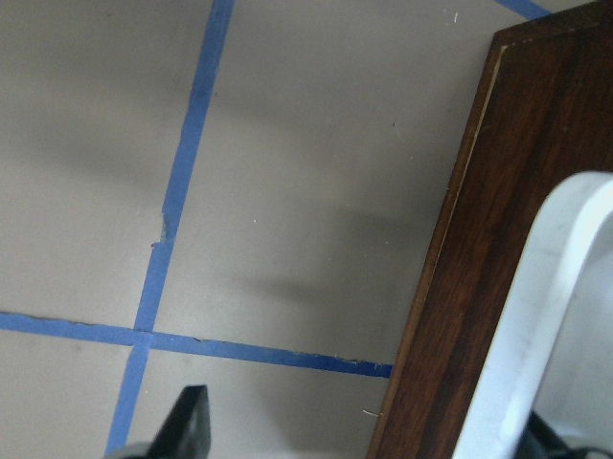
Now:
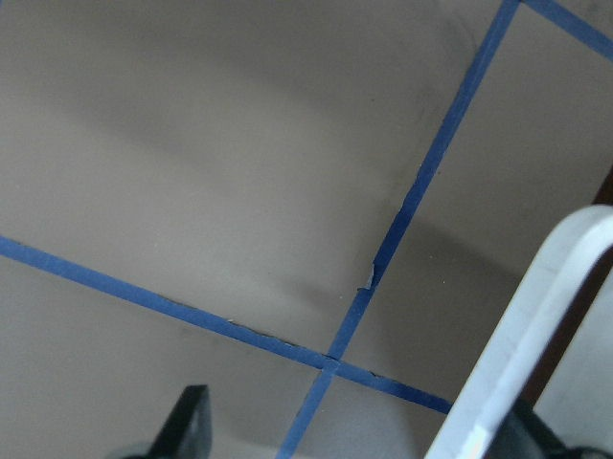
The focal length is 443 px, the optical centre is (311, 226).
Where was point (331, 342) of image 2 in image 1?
[136, 313]
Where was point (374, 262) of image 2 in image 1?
[164, 211]
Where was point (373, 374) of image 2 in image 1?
[197, 339]
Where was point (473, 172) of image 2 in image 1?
[258, 89]
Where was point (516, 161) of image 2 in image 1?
[306, 69]
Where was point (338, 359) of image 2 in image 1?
[150, 330]
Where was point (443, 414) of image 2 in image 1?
[292, 367]
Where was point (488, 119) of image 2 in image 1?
[261, 23]
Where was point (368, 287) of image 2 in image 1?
[163, 241]
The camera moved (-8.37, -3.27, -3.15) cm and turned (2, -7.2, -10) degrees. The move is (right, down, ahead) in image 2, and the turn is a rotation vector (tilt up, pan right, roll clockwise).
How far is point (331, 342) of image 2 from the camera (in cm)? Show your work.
Match in image 1: (136, 313)
Lens distortion: small
Without the rotation = (136, 313) rotated by (-2, 7.2, 10) degrees = (183, 299)
Parallax in x = 183 - 331 = -148 px
Pixels from centre = 183 - 311 = -128 px
Depth = (focal length * move right - pixels from centre * move ahead) / parallax = (443 * (-8.37) - (-128) * (-3.15)) / (-148) = (-3707.91 - 403.2) / (-148) = -4111.11 / (-148) = 27.8 cm
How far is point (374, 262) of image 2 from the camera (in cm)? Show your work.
Match in image 1: (164, 211)
Lens distortion: small
Without the rotation = (164, 211) rotated by (-2, 7.2, 10) degrees = (227, 207)
Parallax in x = 227 - 374 = -147 px
Pixels from centre = 227 - 311 = -84 px
Depth = (focal length * move right - pixels from centre * move ahead) / parallax = (443 * (-8.37) - (-84) * (-3.15)) / (-147) = (-3707.91 - 264.6) / (-147) = -3972.51 / (-147) = 27.0 cm
